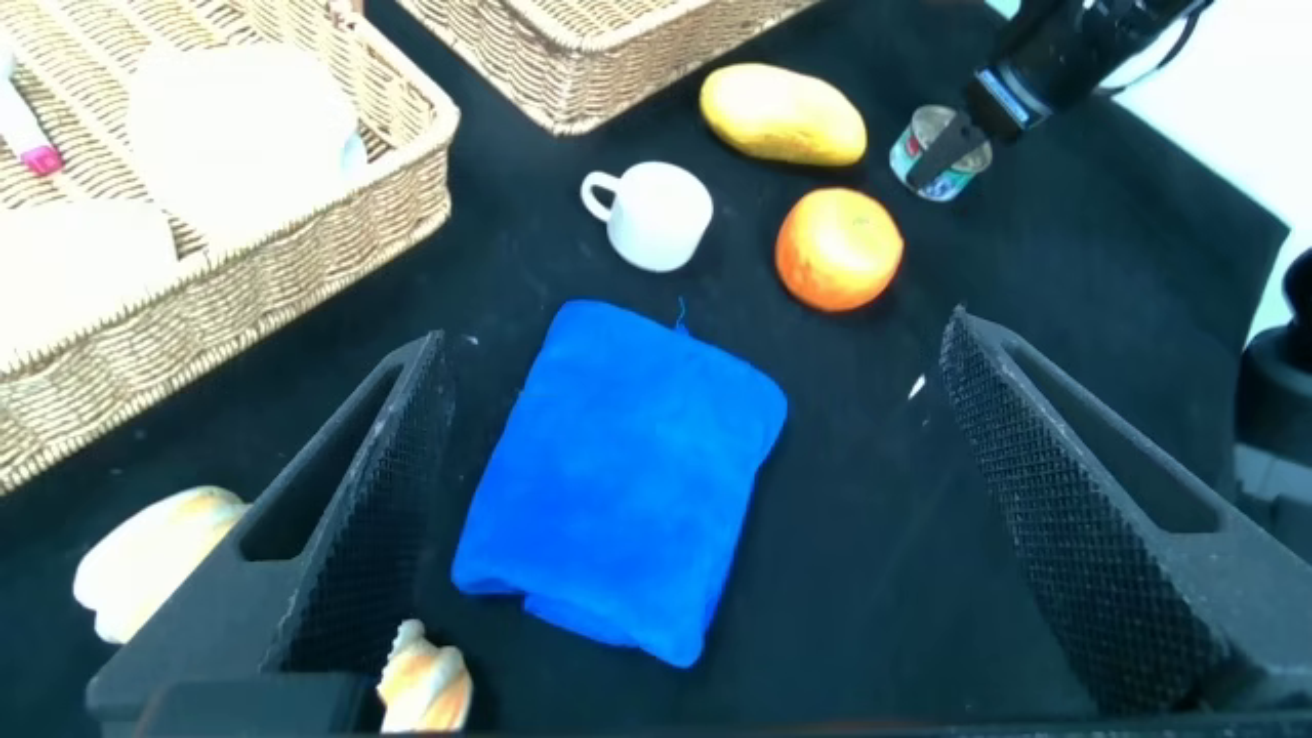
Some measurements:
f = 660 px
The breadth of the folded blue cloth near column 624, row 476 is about 12 centimetres.
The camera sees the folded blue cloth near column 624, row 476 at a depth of 29 centimetres.
